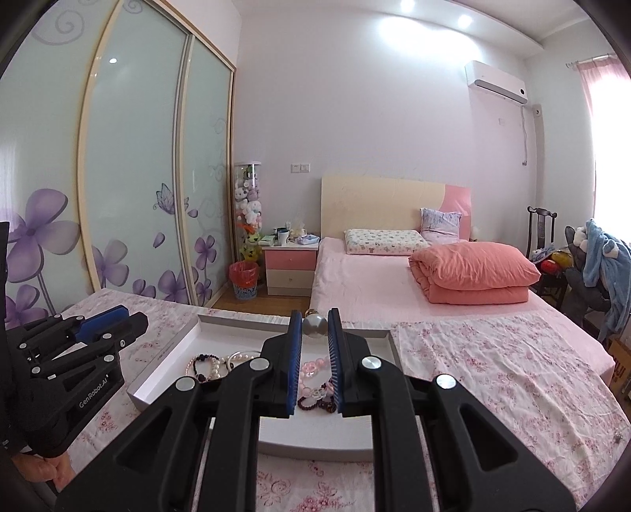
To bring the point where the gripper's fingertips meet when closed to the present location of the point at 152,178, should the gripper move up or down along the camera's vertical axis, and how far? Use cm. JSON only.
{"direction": "up", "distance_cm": 48.9}

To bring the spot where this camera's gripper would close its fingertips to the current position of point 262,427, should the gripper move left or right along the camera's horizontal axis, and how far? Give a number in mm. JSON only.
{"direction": "left", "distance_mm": 59}

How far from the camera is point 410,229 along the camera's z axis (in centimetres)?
212.3

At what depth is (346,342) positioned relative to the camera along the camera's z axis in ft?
0.299

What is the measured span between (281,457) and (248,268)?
2.022 m

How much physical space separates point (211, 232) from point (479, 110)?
293.9 centimetres

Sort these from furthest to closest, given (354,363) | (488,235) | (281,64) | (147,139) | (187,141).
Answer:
(488,235) → (281,64) → (187,141) → (147,139) → (354,363)

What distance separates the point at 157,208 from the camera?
122.6cm

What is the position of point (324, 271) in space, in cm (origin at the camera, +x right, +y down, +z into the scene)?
(5.7, 9.7, 149.8)

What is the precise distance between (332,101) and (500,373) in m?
2.340

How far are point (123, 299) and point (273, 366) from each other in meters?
0.612

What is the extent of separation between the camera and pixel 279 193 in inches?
87.62

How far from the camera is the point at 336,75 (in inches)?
73.09

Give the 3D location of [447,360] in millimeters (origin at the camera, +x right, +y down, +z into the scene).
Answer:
(206, 163, 314)

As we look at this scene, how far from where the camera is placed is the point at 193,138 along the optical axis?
1.480 metres

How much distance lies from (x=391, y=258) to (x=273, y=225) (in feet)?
3.847

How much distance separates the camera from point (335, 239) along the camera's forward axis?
2.128 metres

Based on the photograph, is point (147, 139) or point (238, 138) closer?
point (147, 139)

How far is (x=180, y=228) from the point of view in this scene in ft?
4.787

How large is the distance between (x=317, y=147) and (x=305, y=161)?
0.178 metres

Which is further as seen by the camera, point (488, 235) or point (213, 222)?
point (488, 235)

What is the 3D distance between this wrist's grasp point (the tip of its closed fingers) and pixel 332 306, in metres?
0.992

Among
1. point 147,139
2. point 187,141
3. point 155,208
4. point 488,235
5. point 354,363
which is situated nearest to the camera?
point 354,363

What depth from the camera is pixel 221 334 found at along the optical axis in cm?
37.5

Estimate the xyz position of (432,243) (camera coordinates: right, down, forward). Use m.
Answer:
(0.955, -0.102, 1.814)

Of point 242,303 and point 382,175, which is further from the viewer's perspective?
point 382,175

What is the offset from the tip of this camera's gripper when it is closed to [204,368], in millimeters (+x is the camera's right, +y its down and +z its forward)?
(-161, 125, 169)
